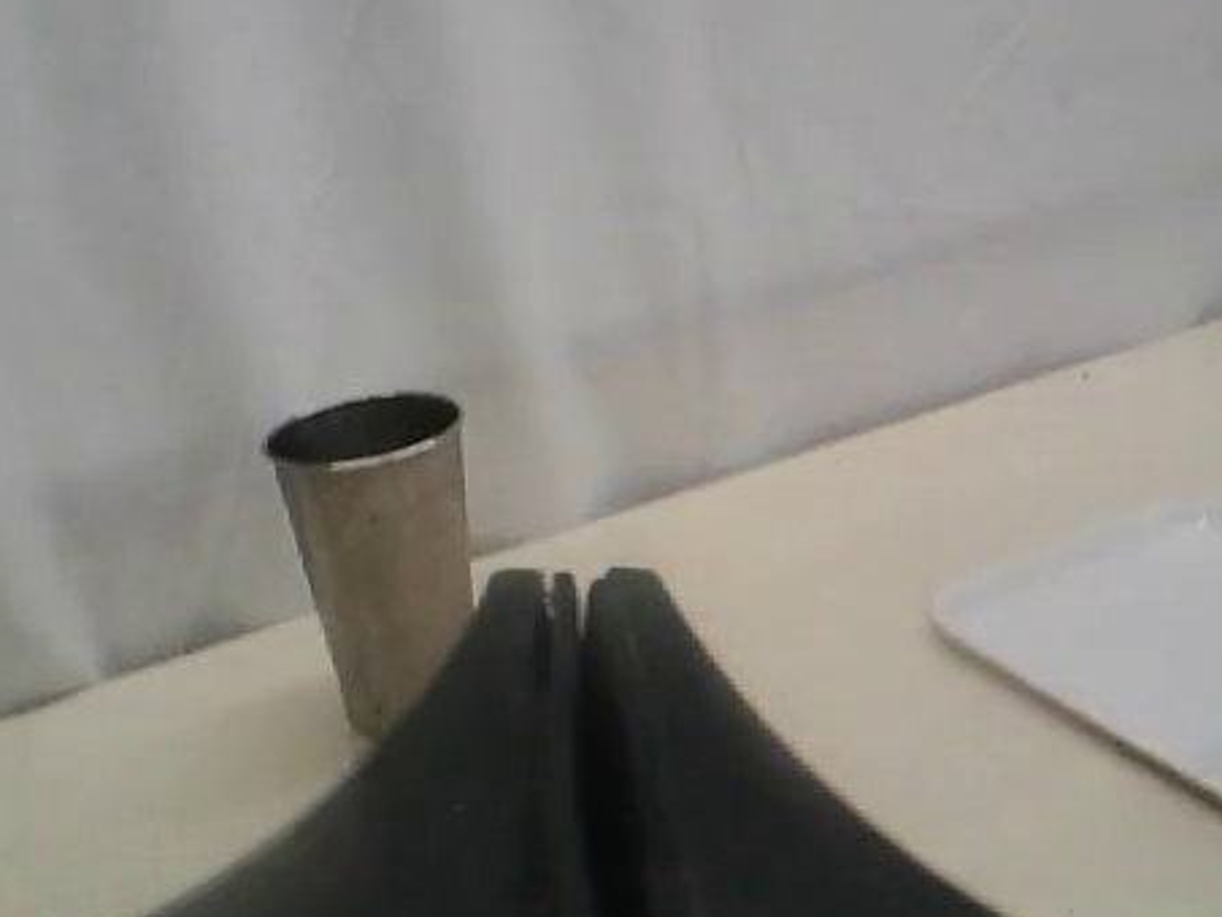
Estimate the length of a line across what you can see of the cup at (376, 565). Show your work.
Physical size ≈ 7.1 cm
Opposite edges: (310, 585), (468, 538)
Size in pixels = √((468 − 310)² + (585 − 538)²) = 165 px
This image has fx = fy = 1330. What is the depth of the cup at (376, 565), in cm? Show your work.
Depth = focal length × physical size ÷ size in pixels = 1330 × 7.1 ÷ 165 = 57.2 cm
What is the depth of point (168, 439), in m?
0.688
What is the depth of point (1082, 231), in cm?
94.6
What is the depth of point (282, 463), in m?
0.560
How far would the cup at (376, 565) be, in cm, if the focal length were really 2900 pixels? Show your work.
Depth = focal length × physical size ÷ size in pixels = 2900 × 7.1 ÷ 165 = 124.8 cm
